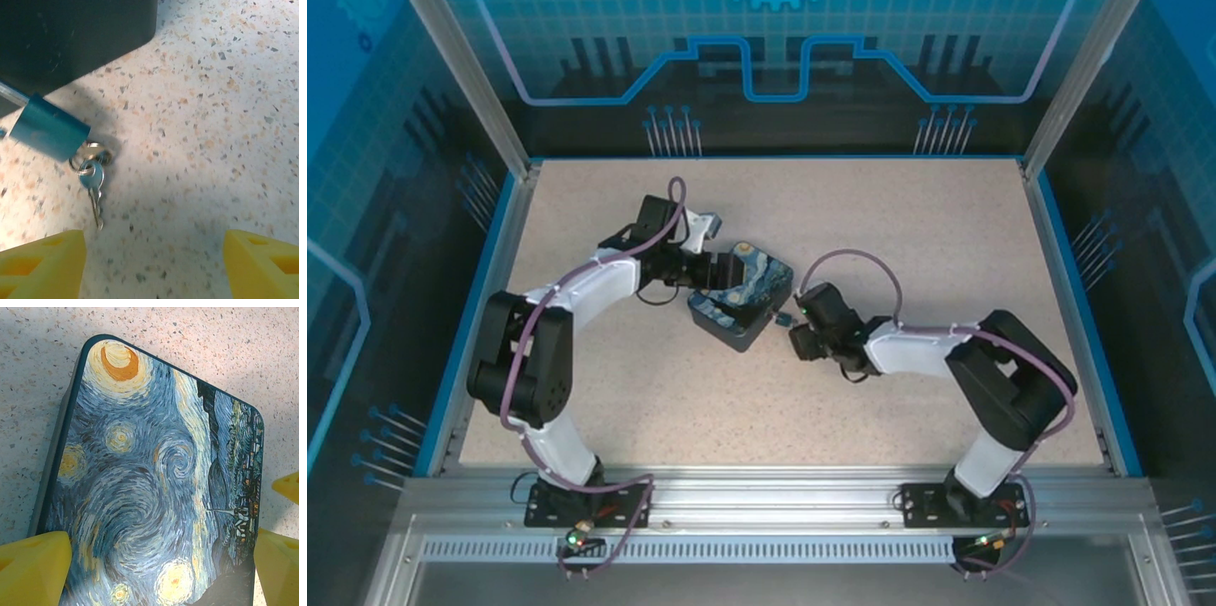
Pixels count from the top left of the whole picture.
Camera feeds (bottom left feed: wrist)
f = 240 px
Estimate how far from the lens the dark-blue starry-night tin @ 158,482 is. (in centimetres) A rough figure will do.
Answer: 12 cm.
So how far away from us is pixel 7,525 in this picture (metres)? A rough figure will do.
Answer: 0.15 m.
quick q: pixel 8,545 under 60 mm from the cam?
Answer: no
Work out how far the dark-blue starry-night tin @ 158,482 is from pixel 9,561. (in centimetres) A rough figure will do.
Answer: Best guess: 7 cm.
